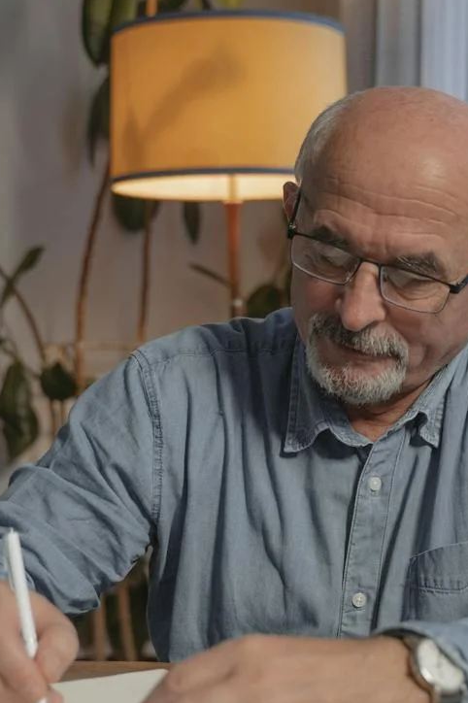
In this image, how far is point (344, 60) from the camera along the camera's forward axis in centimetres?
270

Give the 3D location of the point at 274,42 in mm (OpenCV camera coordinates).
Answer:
(72, -545, 2456)

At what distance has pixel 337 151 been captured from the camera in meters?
1.40

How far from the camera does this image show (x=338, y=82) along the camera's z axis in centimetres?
258

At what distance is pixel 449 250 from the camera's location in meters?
1.38

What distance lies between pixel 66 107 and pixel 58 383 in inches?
30.0

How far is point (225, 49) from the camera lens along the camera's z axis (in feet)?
8.00

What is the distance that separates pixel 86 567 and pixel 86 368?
1.95 meters

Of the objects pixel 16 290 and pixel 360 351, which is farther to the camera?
pixel 16 290

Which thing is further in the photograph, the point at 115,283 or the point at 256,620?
the point at 115,283

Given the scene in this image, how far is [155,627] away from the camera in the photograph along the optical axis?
5.10ft

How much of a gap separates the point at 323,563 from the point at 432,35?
1685 millimetres

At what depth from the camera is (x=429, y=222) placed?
137 centimetres

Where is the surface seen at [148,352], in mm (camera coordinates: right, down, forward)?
(-95, 2, 1531)

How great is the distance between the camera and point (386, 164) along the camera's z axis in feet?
4.48

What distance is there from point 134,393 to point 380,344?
29 centimetres

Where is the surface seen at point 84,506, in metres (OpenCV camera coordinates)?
(-0.15, 0.16, 1.42)

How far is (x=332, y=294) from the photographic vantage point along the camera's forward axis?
1386 millimetres

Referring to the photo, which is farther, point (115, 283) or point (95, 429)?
point (115, 283)

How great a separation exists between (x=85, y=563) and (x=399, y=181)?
0.50m

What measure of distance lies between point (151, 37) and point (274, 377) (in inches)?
45.8
